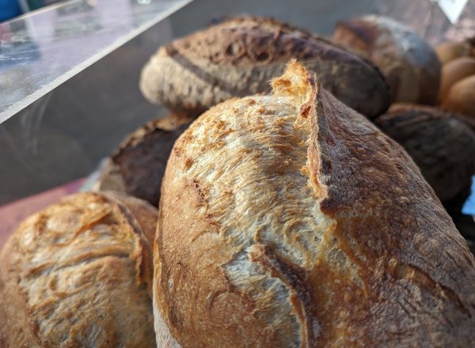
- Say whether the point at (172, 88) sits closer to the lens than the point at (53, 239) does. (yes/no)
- no
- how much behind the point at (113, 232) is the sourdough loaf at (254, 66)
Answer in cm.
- 9.3 centimeters
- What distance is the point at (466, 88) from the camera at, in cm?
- 85.8 centimeters
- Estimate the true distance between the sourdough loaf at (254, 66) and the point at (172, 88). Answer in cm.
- 10.7 centimeters
